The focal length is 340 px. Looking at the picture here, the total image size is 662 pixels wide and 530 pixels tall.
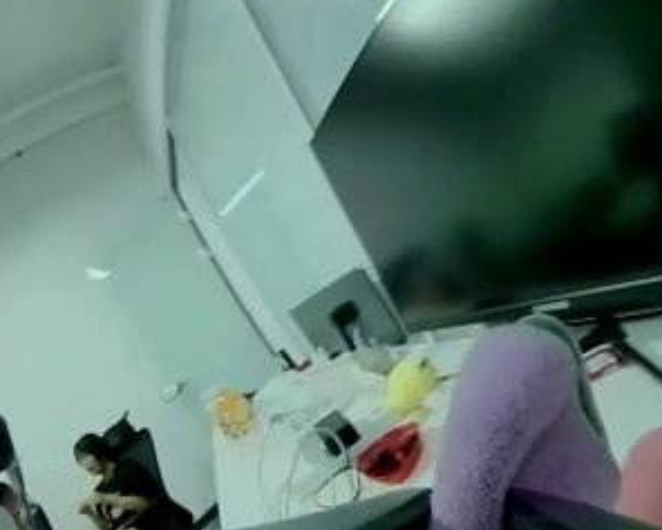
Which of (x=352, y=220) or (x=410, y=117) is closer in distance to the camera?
(x=410, y=117)

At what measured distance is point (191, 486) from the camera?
264.6cm

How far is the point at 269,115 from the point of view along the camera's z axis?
3.372ft

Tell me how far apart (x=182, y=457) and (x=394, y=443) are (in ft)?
9.638

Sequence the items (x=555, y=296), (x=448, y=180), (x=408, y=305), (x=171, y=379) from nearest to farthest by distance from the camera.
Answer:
1. (x=555, y=296)
2. (x=448, y=180)
3. (x=408, y=305)
4. (x=171, y=379)

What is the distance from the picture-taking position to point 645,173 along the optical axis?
176 mm

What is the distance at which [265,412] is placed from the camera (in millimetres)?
835

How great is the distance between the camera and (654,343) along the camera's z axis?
26.7 centimetres

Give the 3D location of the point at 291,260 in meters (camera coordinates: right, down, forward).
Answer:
(-0.149, -0.018, 1.386)

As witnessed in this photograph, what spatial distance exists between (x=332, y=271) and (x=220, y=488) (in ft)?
2.265

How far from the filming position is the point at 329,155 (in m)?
0.567

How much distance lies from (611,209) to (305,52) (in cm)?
78.0

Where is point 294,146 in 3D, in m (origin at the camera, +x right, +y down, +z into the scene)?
(-0.109, -0.322, 0.981)

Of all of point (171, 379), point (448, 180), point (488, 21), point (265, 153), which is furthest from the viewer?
point (171, 379)

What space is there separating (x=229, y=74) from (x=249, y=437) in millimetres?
1102

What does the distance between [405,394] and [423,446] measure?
4.13 inches

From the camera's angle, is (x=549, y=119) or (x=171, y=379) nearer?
(x=549, y=119)

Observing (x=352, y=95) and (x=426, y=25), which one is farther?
(x=352, y=95)

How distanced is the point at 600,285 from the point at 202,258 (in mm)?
3078

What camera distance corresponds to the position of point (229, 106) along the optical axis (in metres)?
1.258

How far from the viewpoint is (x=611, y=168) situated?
199 mm

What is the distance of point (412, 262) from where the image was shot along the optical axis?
1.596 ft

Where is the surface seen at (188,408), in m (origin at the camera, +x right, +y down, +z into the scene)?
(-1.226, 1.103, 2.779)
